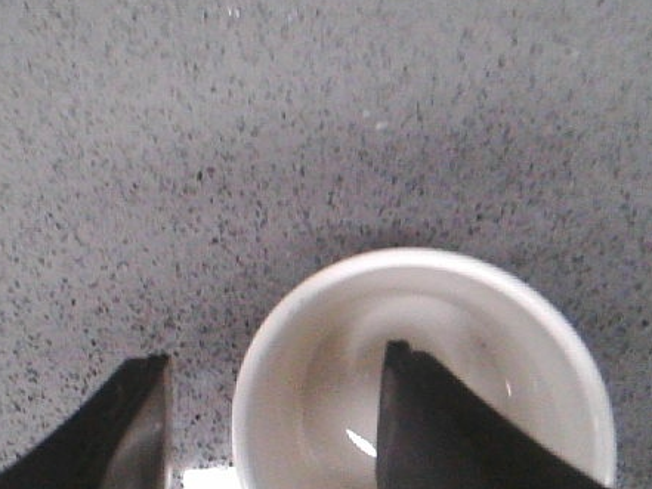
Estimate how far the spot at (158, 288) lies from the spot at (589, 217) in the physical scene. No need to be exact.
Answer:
17 cm
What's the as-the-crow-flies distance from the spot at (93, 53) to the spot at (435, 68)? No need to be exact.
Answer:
14 cm
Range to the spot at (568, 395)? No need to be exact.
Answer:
20 cm
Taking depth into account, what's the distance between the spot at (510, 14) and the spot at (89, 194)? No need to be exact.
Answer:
19 cm
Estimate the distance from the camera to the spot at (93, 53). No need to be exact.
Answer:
30 cm
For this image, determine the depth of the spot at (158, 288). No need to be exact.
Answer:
29 cm
